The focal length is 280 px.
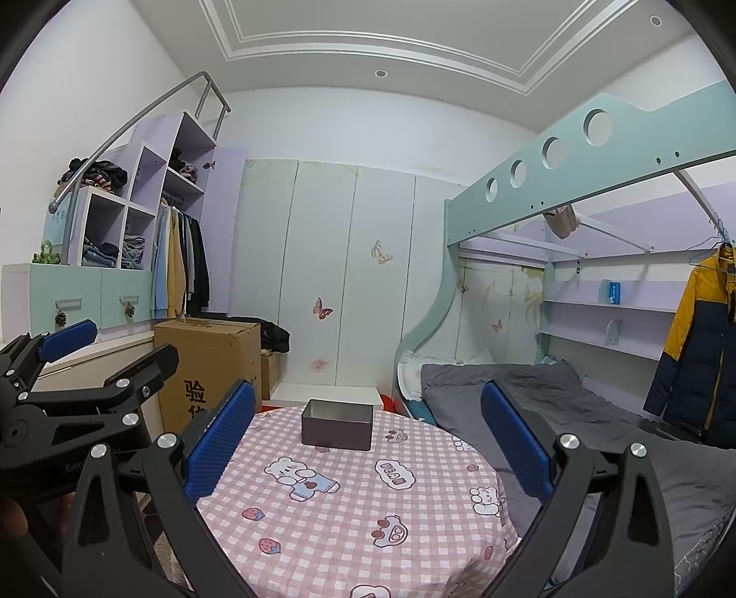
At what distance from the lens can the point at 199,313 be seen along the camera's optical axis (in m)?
1.482

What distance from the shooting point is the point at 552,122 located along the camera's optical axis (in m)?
1.689

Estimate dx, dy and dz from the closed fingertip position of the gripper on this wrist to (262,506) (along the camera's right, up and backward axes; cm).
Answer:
(-15.2, -26.2, -18.2)

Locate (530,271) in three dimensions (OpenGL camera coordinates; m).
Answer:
(1.219, 0.213, -1.873)

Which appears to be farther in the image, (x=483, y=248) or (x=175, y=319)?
(x=483, y=248)

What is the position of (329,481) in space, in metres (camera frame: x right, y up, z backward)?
(-0.062, -0.301, -0.402)

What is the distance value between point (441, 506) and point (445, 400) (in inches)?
39.13

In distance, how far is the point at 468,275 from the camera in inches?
71.94

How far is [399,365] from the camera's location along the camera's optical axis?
174.5 cm

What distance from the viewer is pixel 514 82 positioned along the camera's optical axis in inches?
56.21

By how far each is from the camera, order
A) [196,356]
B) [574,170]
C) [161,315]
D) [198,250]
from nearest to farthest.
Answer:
1. [574,170]
2. [196,356]
3. [161,315]
4. [198,250]

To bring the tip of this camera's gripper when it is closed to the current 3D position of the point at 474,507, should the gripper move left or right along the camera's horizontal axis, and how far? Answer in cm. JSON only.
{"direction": "right", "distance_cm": 16.4}

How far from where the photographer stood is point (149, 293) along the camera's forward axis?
3.455 ft

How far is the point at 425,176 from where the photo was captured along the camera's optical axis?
5.901 feet

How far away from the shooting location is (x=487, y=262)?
6.025 feet

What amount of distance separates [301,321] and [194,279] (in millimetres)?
707

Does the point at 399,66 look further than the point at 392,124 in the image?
No

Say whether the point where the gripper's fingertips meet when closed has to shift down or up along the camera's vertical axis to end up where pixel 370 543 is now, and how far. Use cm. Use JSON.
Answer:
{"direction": "down", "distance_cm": 27.4}

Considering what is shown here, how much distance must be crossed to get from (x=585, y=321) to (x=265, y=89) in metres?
2.816

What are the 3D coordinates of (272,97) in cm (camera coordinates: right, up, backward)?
(-71.2, 153.0, -166.0)

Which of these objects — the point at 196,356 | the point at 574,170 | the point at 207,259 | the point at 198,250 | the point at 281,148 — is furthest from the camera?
the point at 281,148

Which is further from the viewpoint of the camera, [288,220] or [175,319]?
[288,220]

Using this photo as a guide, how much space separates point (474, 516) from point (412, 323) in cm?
151.7

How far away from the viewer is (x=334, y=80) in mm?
1629

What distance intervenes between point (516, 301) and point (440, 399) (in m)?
1.045

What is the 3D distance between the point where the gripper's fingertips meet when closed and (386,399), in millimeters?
1723

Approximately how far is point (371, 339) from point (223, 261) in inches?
41.67
